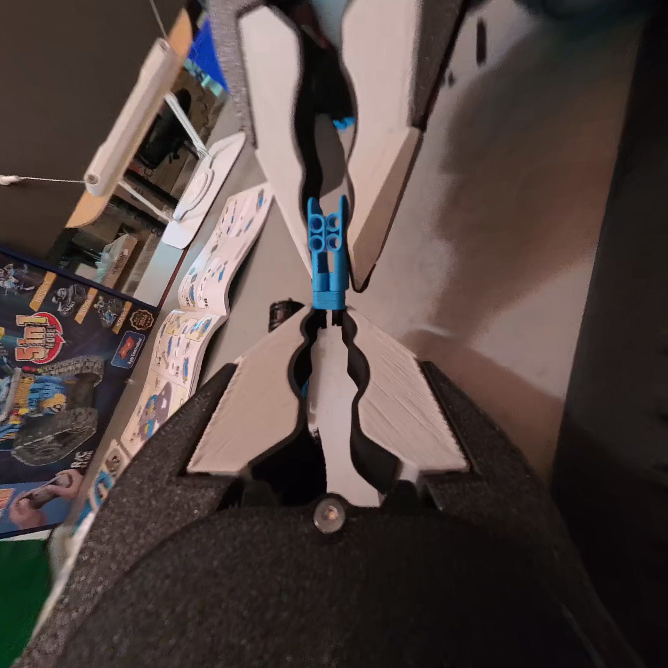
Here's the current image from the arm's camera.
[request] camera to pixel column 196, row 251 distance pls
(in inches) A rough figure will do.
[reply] 17 inches
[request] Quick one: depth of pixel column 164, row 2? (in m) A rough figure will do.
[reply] 0.35 metres
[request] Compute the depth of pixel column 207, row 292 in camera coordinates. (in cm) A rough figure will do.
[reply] 33 centimetres
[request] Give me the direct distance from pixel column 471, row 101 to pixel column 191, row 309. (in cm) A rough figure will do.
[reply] 36 centimetres
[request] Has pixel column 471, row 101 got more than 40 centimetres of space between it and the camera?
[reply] no
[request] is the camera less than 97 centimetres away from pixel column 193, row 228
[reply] yes
